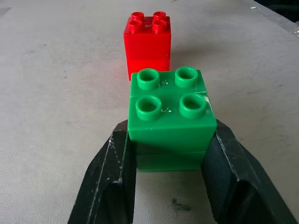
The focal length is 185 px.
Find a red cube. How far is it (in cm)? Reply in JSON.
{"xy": [147, 39], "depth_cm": 11.4}
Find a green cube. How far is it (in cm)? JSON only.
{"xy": [170, 119], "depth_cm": 7.1}
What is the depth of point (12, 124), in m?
0.11
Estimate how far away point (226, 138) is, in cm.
7.0
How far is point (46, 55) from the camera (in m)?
0.18
